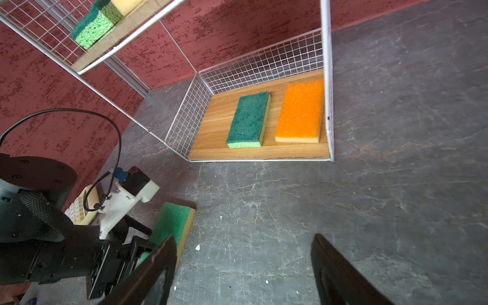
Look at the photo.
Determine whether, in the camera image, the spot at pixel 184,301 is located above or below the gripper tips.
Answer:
below
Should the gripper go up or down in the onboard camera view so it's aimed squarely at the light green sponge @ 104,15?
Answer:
up
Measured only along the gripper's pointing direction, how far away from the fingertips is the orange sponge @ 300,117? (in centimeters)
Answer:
~21.3 cm
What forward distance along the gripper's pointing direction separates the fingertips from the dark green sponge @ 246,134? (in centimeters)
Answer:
~23.3 cm
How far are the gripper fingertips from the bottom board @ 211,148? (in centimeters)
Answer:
~29.1 cm
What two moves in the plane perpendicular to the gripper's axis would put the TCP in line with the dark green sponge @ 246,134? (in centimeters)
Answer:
right: 1.4 cm / down: 3.4 cm
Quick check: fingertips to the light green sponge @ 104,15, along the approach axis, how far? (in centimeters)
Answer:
~16.8 cm
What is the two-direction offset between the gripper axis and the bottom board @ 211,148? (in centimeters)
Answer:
left: 6.2 cm / down: 8.2 cm
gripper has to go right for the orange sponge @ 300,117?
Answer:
yep
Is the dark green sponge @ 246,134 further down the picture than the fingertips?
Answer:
nope
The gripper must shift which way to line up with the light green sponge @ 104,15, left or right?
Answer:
left
